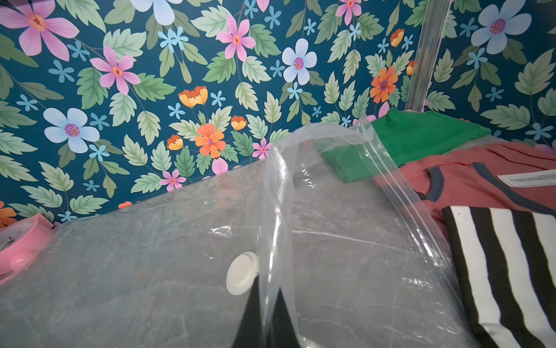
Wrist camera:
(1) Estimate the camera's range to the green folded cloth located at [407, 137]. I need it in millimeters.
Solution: 411 mm
